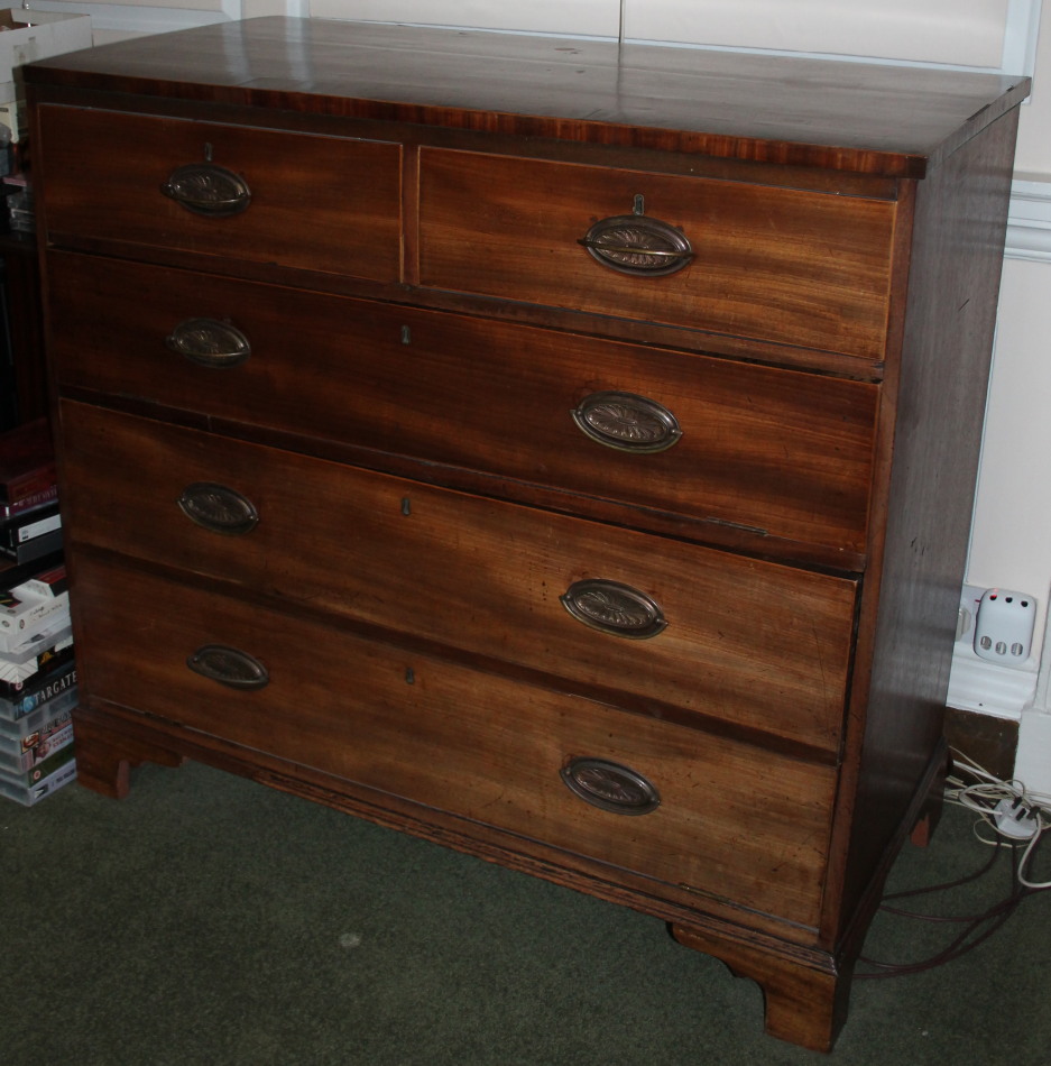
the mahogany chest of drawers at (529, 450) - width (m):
1.19
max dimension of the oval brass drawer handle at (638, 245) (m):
0.11
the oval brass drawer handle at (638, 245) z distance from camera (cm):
217
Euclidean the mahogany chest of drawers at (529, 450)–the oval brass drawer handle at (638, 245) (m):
0.28
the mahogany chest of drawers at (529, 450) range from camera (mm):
2324
